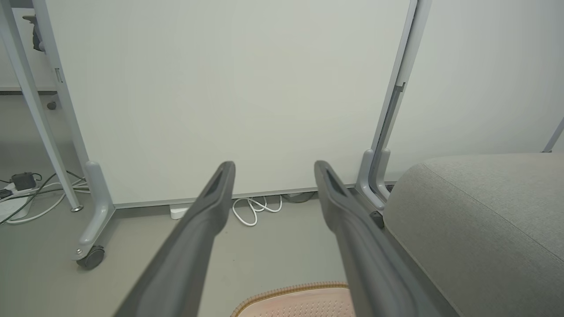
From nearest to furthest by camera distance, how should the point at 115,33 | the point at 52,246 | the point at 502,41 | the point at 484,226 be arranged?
the point at 484,226, the point at 115,33, the point at 52,246, the point at 502,41

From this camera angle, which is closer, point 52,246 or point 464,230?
point 464,230

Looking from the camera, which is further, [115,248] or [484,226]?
[115,248]

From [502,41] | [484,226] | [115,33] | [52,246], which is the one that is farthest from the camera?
[502,41]

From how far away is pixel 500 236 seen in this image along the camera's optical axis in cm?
36.8

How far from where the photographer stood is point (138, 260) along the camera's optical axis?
611mm

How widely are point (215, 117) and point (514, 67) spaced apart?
1181 millimetres

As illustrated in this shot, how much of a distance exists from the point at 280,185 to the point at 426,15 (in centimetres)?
74.9

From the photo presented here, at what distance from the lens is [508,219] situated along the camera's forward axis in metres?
0.37

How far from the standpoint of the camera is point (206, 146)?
27.16 inches

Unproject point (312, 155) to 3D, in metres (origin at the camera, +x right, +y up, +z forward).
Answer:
(0.108, -0.011, 0.800)

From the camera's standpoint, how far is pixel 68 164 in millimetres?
903

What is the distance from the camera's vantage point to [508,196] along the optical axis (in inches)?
16.12

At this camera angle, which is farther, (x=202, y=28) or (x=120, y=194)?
(x=120, y=194)

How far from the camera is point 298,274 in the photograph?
614 mm

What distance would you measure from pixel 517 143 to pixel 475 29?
0.74 m

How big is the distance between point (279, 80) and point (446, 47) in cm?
59.7

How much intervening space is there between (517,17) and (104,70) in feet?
4.44

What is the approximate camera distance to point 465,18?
0.69 metres

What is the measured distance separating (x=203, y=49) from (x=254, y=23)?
0.494ft

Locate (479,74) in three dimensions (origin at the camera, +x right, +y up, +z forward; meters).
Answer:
(0.756, 0.302, 0.801)

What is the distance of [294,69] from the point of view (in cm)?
64.7

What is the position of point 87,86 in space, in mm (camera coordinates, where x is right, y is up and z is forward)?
(-510, 171, 539)
